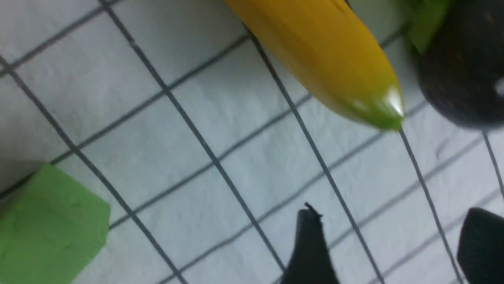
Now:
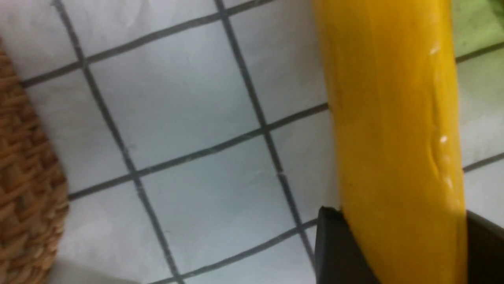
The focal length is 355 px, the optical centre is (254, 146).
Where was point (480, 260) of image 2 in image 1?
on the gripper
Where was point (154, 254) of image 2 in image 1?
[54, 138]
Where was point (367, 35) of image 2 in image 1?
out of view
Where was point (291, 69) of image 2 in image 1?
out of view
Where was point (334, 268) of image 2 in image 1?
on the gripper
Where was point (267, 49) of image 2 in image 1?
out of view
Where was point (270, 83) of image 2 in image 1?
out of view
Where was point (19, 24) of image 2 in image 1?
out of view
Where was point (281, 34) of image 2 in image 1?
out of view
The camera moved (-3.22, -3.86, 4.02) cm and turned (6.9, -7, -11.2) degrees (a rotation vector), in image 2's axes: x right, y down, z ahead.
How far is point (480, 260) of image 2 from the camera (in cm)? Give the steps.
Match in image 1: it moves with the camera, so can't triangulate
Estimated depth ≈ 9.1 cm
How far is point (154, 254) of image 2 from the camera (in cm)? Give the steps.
Match in image 1: (54, 138)
Lens distortion: small
Without the rotation = (54, 138) rotated by (-6.9, 7, 11.2) degrees = (109, 147)
Disparity in y = 147 - 254 = -107 px
Pixels from centre = 147 - 146 = 1 px
Depth = (focal length × move down - pixels from centre × move ahead) / disparity = (355 × (-3.86) - 1 × 4.02) / (-107) = (-1370.3 - 4.02) / (-107) = -1374.32 / (-107) = 12.8 cm
